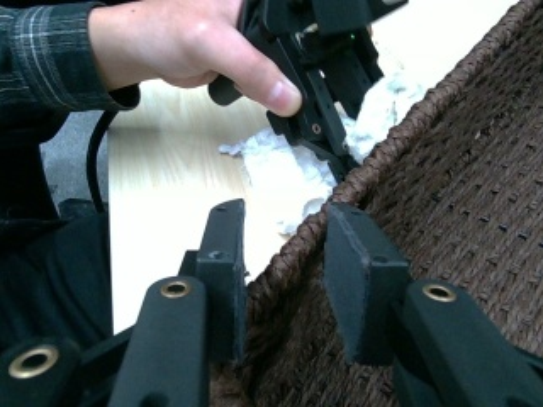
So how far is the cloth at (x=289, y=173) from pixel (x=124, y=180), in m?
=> Best guess: 0.143 meters.
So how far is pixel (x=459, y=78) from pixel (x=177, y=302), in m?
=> Best guess: 0.165 meters.
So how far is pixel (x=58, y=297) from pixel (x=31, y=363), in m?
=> Best guess: 0.294 meters.
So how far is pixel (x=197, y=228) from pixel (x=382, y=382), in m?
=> Best guess: 0.150 meters.
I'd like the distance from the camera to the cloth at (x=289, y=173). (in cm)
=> Close to 23.8 centimeters.
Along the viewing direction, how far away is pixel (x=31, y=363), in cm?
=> 5.3 centimeters or so.
